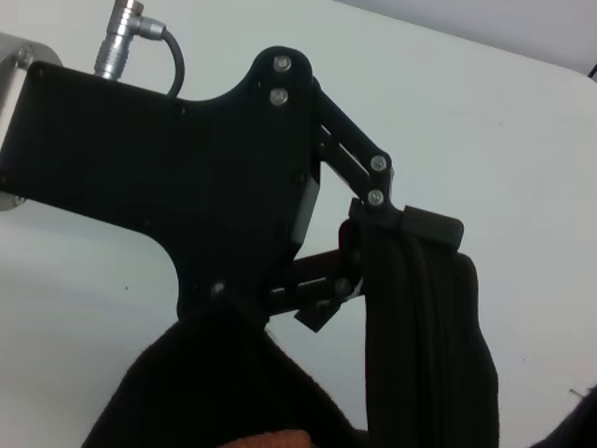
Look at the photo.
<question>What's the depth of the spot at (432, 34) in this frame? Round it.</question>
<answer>0.70 m</answer>
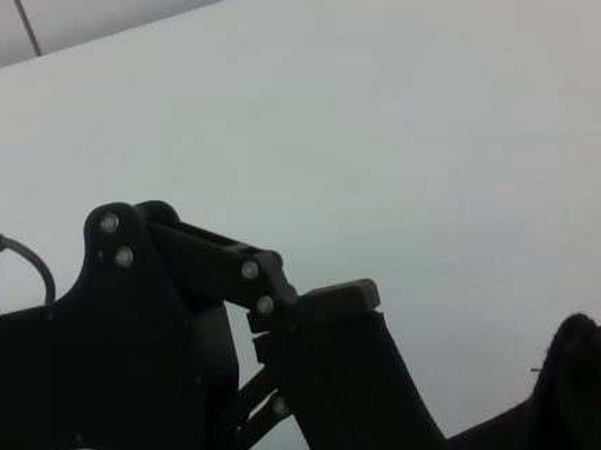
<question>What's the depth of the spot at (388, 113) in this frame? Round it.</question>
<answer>0.56 m</answer>
